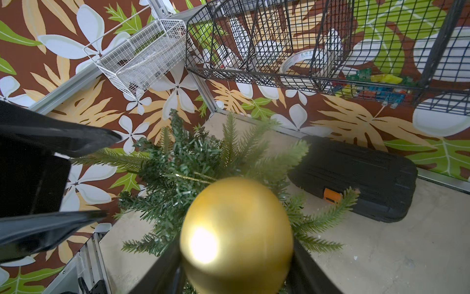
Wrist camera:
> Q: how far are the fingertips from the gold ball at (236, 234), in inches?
Something like 1.3 in.
